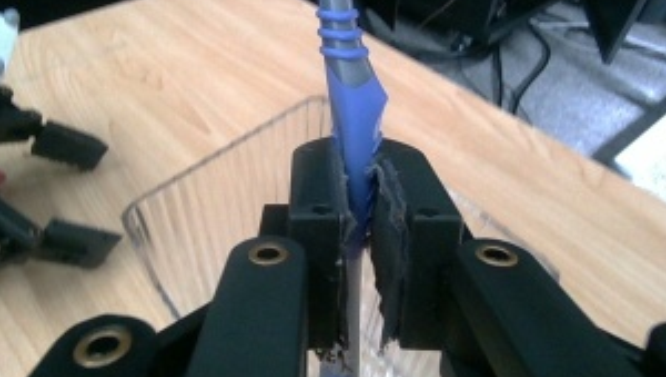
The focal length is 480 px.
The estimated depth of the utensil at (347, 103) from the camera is 9.4 centimeters.
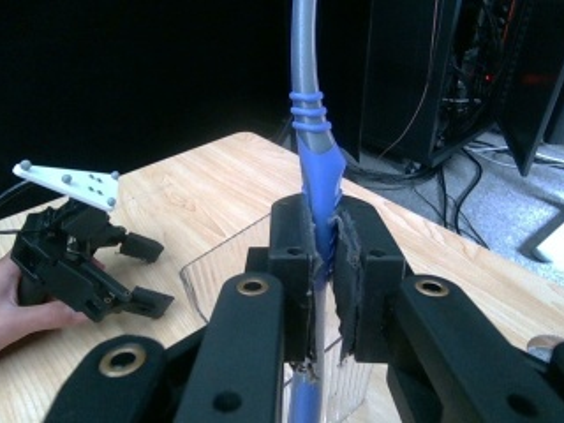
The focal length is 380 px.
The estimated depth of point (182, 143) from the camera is 119.5 centimeters.
